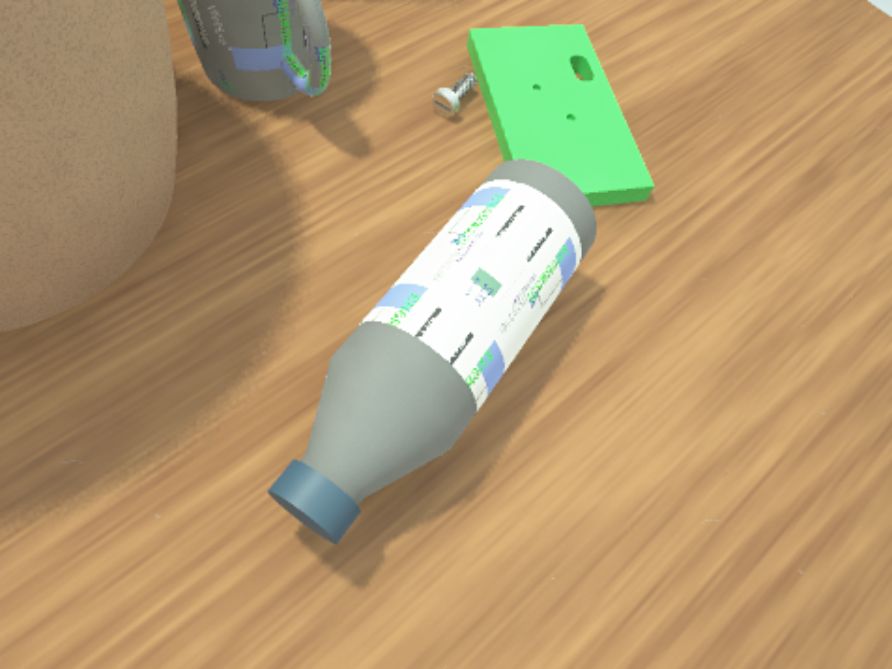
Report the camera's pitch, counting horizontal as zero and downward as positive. ~62 degrees
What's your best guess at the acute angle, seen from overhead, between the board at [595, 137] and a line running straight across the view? ~78 degrees
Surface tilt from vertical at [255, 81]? ~6 degrees
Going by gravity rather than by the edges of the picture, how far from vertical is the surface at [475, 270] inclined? ~89 degrees
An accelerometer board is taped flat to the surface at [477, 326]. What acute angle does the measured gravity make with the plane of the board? ~63 degrees
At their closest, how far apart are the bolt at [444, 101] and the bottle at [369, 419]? ~3 in
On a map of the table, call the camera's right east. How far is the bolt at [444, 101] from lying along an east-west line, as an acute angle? ~55 degrees
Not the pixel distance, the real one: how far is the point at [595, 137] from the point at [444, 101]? ~3 in
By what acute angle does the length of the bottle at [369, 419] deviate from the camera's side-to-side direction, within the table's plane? ~56 degrees
